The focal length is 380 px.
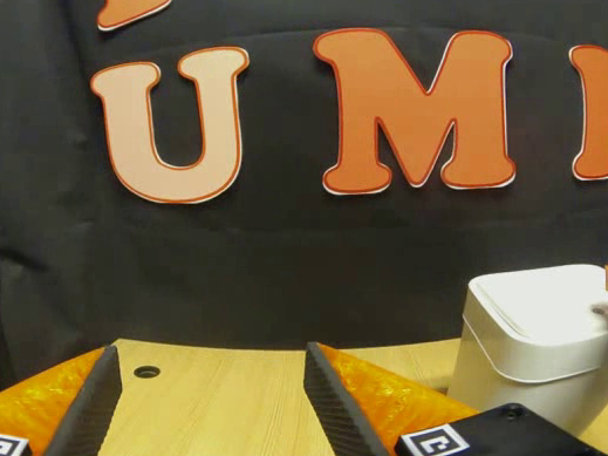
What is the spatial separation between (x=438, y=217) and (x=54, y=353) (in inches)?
35.49

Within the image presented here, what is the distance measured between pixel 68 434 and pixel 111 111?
0.717 m

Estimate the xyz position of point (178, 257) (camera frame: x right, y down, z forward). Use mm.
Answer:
(-249, 70, 723)

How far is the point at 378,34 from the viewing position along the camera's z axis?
622mm

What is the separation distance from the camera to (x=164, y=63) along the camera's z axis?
617mm

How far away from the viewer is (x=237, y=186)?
691mm

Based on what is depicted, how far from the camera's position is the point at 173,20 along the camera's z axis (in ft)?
1.949

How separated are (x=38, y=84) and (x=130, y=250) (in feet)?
1.518

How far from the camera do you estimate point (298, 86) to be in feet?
2.126

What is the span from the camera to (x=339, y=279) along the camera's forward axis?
755 mm

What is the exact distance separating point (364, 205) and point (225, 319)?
38.7 cm

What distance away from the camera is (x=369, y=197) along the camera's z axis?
0.713m

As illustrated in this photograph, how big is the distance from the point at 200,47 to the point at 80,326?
73.8cm

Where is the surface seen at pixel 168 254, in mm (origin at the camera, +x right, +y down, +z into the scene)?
(-271, 66, 720)

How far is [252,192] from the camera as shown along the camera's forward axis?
2.283 ft

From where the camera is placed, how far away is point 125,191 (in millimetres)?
680

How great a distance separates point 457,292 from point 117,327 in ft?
2.509

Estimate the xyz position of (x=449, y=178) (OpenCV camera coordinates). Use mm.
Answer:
(289, -98, 693)
